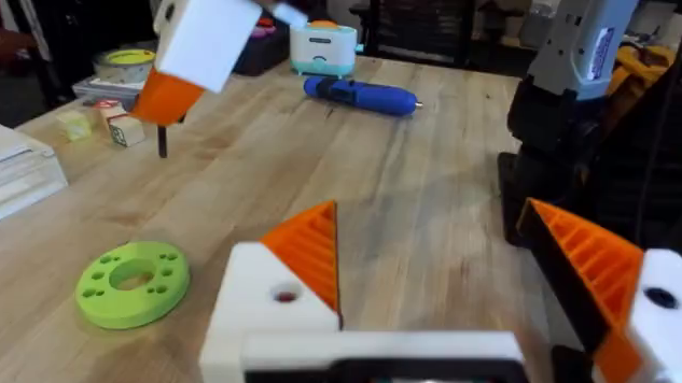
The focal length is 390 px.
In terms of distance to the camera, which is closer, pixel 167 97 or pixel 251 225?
pixel 167 97

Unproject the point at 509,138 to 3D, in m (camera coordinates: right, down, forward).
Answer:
(0.274, -0.087, 0.643)

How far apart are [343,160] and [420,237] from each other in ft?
0.571

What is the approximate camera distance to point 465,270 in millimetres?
394

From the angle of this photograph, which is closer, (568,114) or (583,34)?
(583,34)

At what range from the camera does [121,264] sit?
0.348 metres

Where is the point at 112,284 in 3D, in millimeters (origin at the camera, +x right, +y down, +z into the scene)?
(-199, 81, 339)

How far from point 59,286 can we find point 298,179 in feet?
0.900

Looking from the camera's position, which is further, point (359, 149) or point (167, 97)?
point (359, 149)

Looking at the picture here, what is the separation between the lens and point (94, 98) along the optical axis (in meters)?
0.638

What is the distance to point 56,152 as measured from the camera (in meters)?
0.529

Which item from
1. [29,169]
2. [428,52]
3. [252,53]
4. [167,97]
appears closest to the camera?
[167,97]

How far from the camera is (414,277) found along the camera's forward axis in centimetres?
38.3

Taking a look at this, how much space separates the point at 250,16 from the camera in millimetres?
188

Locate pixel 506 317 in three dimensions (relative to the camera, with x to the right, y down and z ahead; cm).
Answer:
(14.8, 11.3, 35.0)

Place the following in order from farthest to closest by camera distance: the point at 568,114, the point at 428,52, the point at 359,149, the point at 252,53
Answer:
1. the point at 428,52
2. the point at 252,53
3. the point at 359,149
4. the point at 568,114

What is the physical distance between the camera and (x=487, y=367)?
9.6cm

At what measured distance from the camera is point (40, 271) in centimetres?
36.1

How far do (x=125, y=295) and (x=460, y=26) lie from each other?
5.752 ft

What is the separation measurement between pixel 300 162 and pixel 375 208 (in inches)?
5.36

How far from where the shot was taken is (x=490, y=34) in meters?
2.031

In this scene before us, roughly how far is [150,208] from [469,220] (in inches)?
14.49

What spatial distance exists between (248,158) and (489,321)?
1.190 ft
